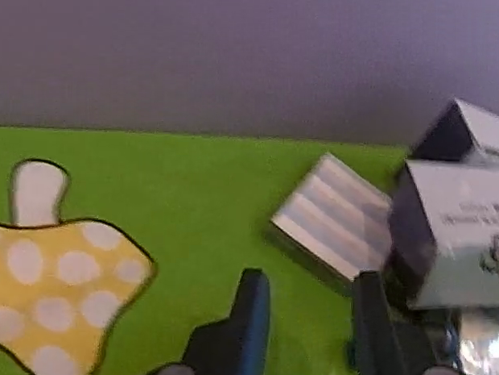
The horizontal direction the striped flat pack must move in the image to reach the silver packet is right.
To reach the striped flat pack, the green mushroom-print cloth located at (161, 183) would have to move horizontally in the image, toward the right.
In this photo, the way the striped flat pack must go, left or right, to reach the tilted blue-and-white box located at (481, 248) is right.
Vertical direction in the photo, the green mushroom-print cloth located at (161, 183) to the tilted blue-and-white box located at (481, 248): down.
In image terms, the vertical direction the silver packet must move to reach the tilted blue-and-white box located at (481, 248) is up.
